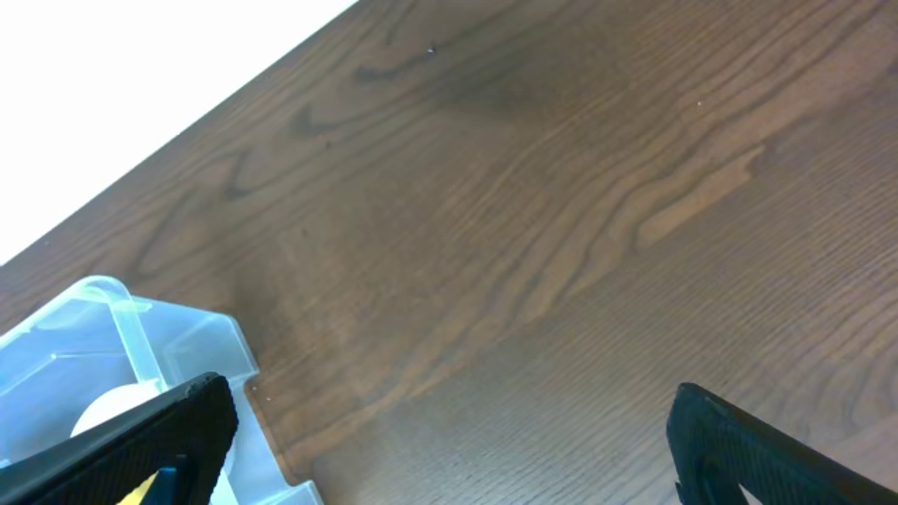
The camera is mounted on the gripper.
How far is the container at (107,338) from me, looking through this camera in centimeters? A rough figure will do. Number only.
36
Looking at this frame, should the TCP go left to align with the container at (107,338)? Return a boolean.
True
